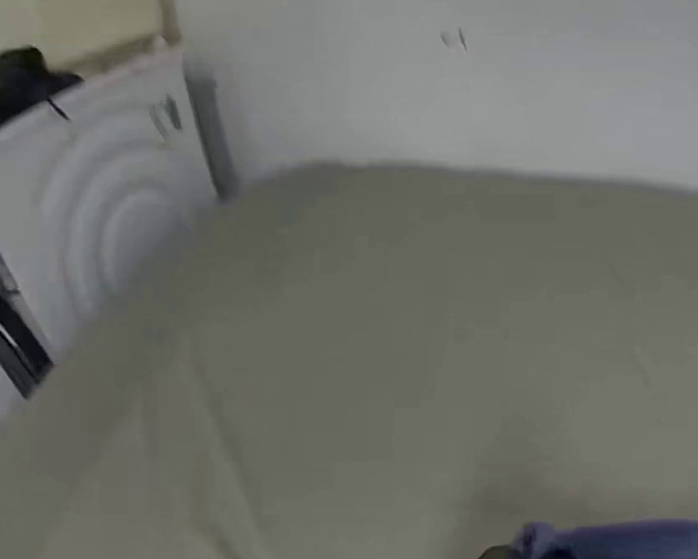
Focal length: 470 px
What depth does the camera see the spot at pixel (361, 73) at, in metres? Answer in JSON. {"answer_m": 0.990}
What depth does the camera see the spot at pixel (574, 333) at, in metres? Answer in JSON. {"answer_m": 0.456}
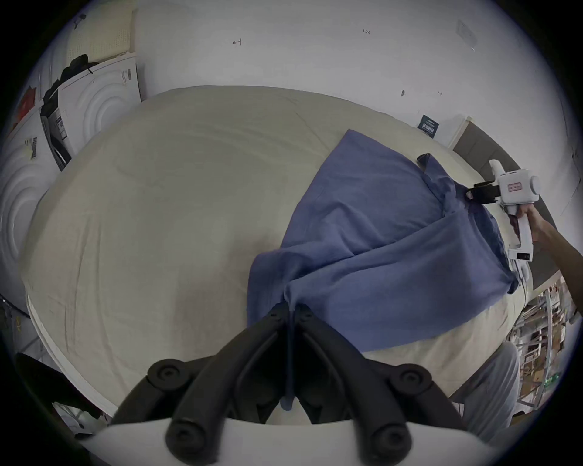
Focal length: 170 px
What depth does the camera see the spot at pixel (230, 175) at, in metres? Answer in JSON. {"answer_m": 0.205}
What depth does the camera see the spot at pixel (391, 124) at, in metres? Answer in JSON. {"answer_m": 0.571}
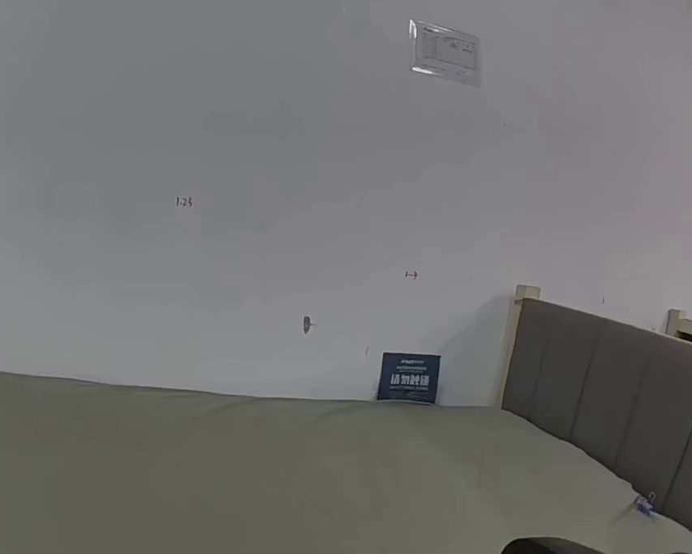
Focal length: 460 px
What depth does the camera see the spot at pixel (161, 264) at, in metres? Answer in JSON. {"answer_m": 1.059}
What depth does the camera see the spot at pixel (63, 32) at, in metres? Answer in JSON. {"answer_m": 0.936}
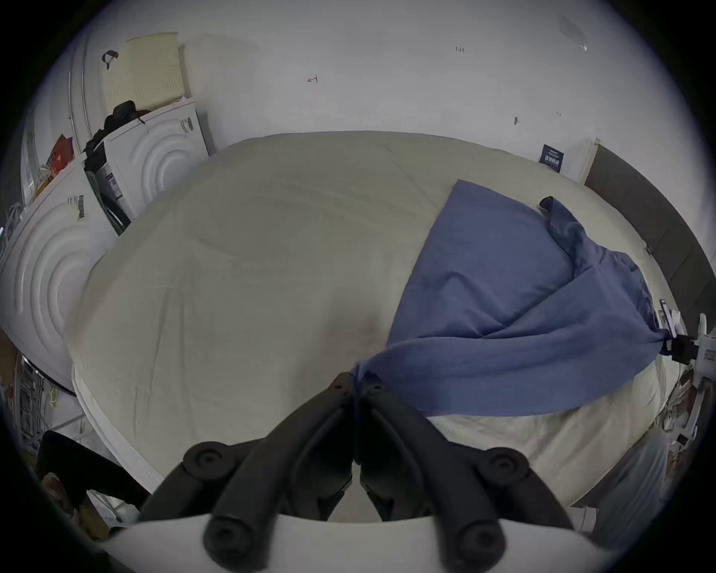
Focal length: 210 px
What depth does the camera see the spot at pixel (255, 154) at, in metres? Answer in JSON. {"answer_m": 0.571}
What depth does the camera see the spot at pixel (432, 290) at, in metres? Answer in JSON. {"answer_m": 0.200}
